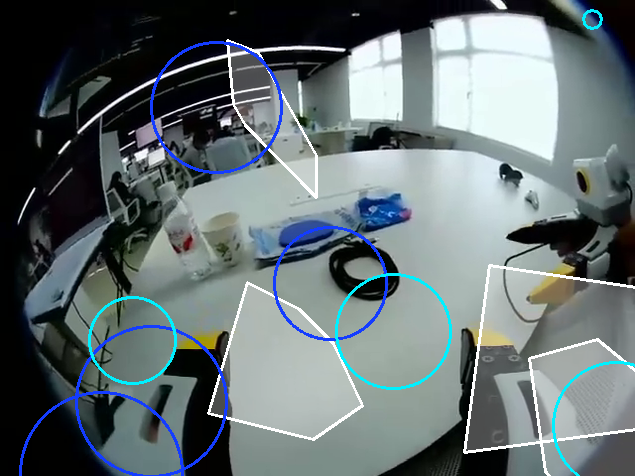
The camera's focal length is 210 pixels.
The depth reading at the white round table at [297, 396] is seventeen centimetres.
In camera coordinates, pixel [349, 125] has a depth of three hundred thirty-eight centimetres.
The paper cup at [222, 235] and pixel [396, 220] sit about thirty-five centimetres from each other.
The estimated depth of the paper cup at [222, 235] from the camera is thirty-one centimetres.
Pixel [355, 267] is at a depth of thirty-four centimetres.
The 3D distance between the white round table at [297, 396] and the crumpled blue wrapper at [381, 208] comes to forty centimetres.
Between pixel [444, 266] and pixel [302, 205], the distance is thirty-eight centimetres.
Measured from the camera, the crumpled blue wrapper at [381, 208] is forty-six centimetres away.
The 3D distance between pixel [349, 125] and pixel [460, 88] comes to two hundred ten centimetres.
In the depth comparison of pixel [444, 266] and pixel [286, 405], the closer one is pixel [286, 405].
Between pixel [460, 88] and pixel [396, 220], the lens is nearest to pixel [396, 220].
